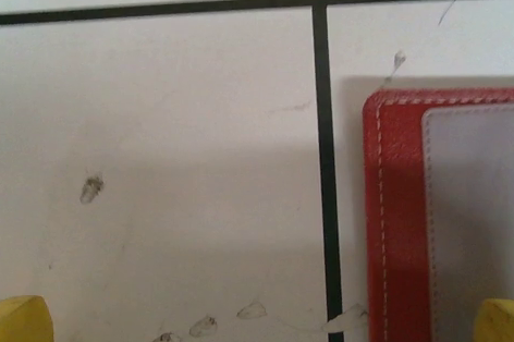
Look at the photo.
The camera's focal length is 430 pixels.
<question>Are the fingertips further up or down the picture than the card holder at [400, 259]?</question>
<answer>down</answer>
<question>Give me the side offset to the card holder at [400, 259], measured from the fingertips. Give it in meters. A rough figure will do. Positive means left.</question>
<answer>-0.03</answer>
